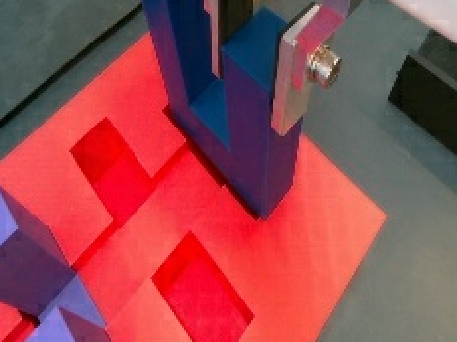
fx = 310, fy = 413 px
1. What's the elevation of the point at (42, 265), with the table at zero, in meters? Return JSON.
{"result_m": 0.076}
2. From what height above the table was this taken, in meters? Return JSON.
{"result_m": 0.254}
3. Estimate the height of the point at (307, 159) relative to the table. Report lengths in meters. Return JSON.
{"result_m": 0.054}
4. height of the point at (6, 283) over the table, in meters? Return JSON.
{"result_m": 0.087}
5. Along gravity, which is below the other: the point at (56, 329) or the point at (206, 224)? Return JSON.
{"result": "point at (206, 224)"}
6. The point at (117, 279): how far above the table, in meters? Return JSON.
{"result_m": 0.044}
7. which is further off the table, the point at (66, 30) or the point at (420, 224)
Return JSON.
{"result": "point at (66, 30)"}
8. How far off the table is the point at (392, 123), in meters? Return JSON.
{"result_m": 0.000}
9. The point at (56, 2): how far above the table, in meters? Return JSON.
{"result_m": 0.042}
